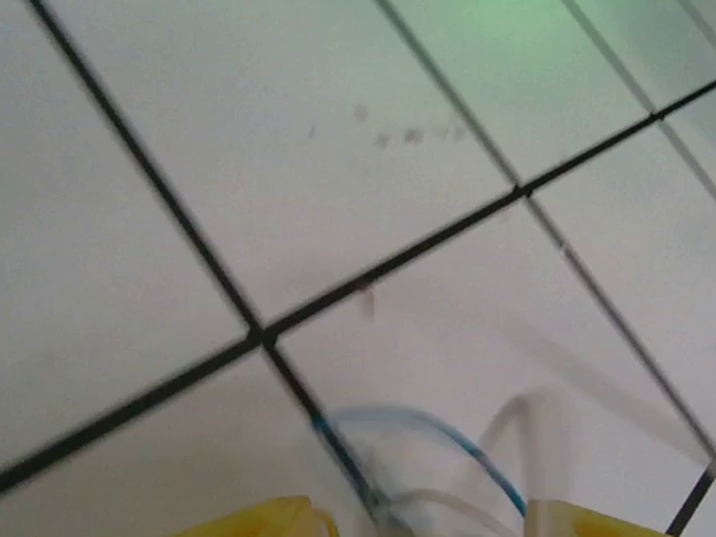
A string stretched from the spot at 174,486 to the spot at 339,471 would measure 3.3 centimetres.
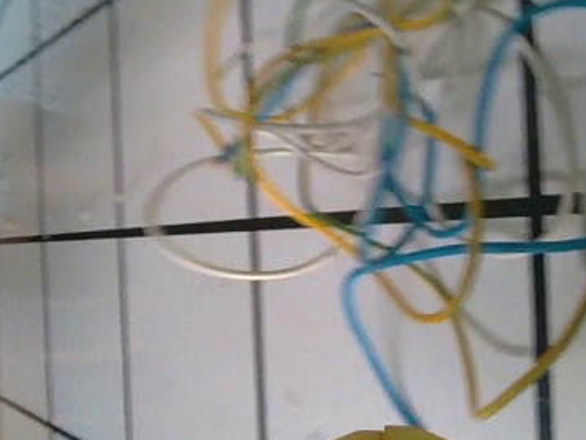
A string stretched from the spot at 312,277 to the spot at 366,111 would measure 4.9 centimetres.
